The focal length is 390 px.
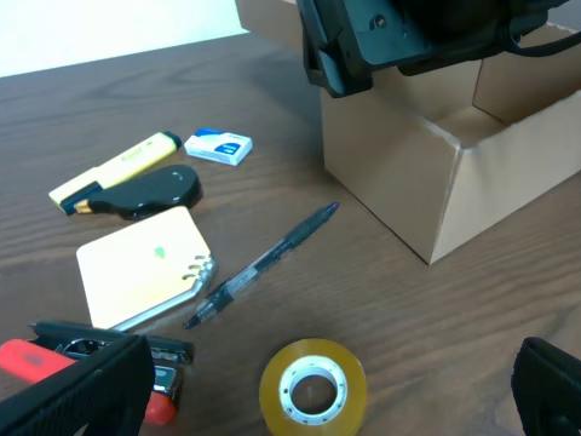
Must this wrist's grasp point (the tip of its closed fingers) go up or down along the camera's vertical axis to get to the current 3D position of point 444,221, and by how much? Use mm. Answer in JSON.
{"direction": "up", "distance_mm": 32}

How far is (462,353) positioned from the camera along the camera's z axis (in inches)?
8.76

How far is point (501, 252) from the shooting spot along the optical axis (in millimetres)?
269

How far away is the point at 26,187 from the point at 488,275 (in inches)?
15.36

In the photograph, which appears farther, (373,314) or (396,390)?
(373,314)

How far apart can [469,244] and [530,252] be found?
1.72 inches

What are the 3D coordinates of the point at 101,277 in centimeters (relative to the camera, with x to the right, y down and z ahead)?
(-12.4, 4.0, 27.3)

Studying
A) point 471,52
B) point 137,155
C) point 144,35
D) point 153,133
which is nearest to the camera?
point 471,52

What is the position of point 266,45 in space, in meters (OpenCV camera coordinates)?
(-0.031, -0.238, 0.546)

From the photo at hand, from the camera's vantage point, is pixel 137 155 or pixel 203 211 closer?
pixel 203 211

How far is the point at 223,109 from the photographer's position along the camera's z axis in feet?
1.429

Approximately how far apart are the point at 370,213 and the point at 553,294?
0.139 m

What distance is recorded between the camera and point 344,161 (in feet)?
1.023

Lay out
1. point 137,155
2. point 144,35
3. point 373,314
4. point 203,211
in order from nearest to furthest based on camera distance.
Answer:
point 373,314
point 203,211
point 137,155
point 144,35

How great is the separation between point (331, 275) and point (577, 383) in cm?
20.6

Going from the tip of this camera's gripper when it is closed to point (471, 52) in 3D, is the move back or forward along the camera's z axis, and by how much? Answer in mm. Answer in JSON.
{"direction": "forward", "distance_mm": 71}

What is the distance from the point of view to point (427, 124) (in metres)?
0.210

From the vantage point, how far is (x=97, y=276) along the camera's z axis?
0.899 ft

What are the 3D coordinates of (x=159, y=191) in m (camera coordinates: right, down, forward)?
(-0.103, -0.021, 0.322)

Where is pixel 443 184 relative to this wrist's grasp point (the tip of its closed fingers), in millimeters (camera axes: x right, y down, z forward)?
(78, -53, 122)

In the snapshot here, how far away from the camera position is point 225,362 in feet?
0.772

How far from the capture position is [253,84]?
1.544 feet

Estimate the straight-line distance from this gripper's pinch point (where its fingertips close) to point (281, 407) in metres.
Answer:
0.119

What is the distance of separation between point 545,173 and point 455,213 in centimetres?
10.5

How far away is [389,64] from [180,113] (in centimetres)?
32.7

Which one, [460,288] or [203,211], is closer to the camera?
[460,288]

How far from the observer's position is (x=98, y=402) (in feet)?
0.260
